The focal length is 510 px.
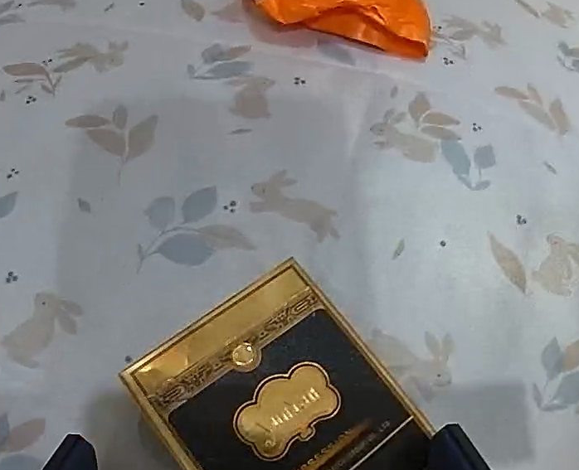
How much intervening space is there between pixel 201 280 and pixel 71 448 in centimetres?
6.2

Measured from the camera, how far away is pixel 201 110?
0.174m

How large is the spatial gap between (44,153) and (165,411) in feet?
0.336

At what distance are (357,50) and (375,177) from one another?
6.3 cm

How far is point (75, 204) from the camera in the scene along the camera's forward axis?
0.497ft

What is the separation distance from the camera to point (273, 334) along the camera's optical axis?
12.2cm

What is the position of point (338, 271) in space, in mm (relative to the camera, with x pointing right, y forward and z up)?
(14, 147, -10)

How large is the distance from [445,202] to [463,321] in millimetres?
41

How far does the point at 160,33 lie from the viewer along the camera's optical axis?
0.195m

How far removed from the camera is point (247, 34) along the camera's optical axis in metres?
0.196

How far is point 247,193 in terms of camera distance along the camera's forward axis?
0.158 meters

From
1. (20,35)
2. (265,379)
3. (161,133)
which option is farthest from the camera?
(20,35)

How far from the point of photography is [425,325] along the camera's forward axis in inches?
5.57

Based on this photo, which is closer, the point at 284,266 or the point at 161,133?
the point at 284,266

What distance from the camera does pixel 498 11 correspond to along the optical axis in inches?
8.65

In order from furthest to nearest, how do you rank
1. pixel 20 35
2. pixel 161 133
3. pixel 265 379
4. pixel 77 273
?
pixel 20 35 > pixel 161 133 > pixel 77 273 > pixel 265 379

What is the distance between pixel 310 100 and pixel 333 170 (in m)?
0.032

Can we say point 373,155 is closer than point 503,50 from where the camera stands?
Yes

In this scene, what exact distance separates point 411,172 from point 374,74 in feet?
0.154

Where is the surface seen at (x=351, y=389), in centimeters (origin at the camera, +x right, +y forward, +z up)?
(1.5, 11.8, -3.7)

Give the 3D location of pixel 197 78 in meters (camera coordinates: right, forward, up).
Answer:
(-0.033, 0.182, 0.059)

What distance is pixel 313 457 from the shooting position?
0.110m

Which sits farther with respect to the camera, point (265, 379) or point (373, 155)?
point (373, 155)
